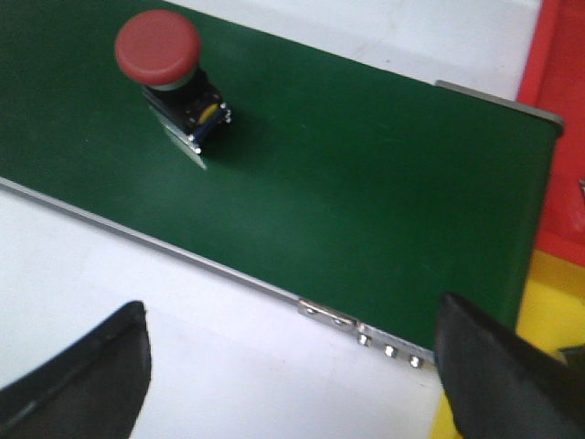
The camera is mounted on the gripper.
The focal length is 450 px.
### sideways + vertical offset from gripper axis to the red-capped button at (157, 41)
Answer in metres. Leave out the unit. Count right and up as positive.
(-0.058, 0.070)

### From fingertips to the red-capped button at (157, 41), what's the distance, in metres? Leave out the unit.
0.136

